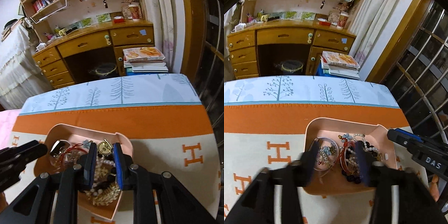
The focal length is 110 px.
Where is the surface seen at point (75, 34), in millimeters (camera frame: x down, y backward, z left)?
(-712, -765, 314)

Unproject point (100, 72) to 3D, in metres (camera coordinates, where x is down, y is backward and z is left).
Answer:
(-0.431, -1.129, 0.124)

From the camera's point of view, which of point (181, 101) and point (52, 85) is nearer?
point (181, 101)

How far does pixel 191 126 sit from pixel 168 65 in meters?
0.841

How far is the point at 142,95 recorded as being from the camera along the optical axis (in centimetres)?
26.8

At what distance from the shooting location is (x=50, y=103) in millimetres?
332

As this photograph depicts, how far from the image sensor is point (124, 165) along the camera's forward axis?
0.080m

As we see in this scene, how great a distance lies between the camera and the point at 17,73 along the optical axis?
2.852ft

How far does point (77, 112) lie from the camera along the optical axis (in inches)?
10.90

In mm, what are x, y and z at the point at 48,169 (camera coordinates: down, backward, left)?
(125, -185, 137)

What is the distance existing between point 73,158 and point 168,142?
179mm

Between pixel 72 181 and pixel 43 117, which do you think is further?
pixel 43 117

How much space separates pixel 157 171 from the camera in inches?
6.27

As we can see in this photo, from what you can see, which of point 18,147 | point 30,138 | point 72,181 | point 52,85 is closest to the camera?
point 72,181

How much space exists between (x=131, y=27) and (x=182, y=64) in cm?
45.9

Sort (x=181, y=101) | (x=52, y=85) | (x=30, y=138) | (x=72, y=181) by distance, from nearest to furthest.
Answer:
(x=72, y=181) → (x=181, y=101) → (x=30, y=138) → (x=52, y=85)

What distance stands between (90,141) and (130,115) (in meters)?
0.103

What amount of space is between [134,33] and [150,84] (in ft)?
2.156

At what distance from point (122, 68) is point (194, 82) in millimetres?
640

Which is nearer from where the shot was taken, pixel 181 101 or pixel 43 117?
pixel 181 101

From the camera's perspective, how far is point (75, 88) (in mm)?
346

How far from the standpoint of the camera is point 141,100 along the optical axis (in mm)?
258

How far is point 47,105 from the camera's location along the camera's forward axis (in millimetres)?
331
